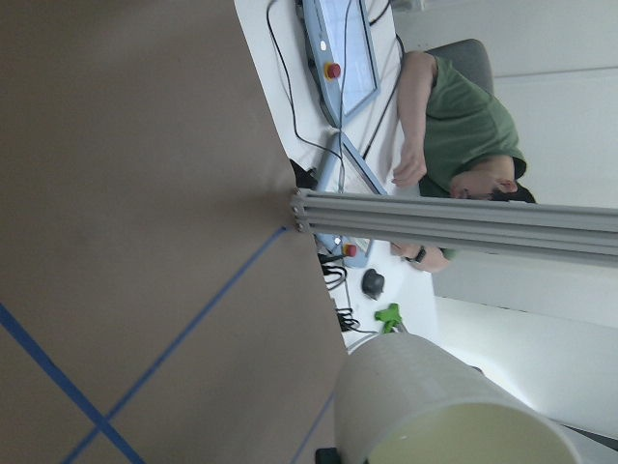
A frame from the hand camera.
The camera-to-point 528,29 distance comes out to 2064 millimetres.
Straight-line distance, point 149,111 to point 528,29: 2150 millimetres.
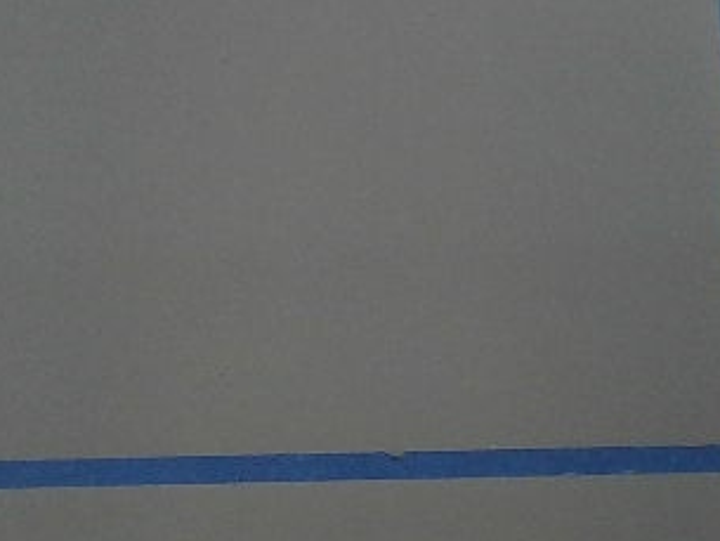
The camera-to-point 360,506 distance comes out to 381 millimetres.
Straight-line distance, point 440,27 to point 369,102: 41 millimetres.
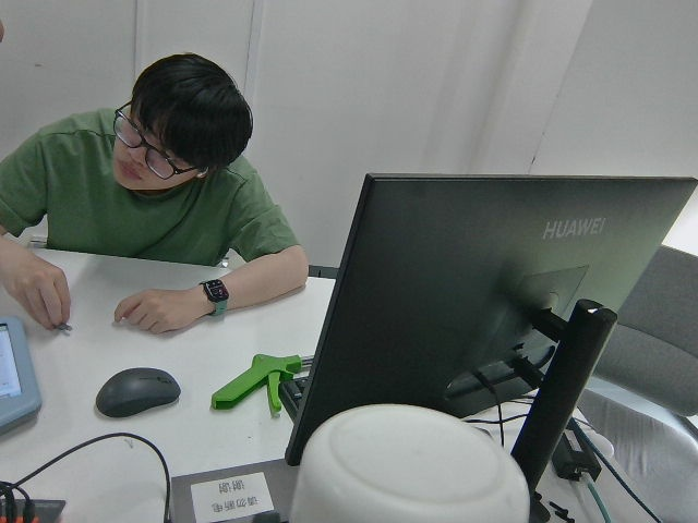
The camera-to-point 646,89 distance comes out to 1613 millimetres.
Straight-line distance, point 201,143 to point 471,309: 485 millimetres.
